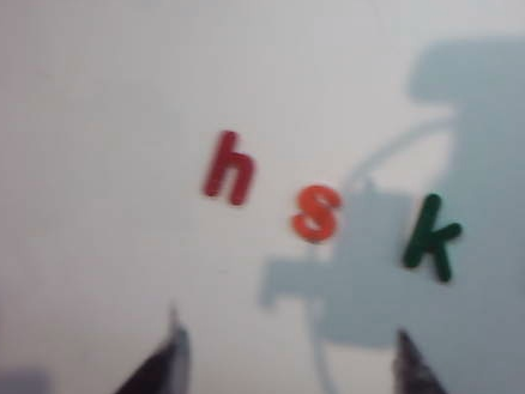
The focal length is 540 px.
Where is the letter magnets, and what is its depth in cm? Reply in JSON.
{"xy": [315, 213], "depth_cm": 24.1}
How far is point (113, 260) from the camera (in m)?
0.27
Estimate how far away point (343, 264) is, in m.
0.24
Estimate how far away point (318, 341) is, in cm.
23.4
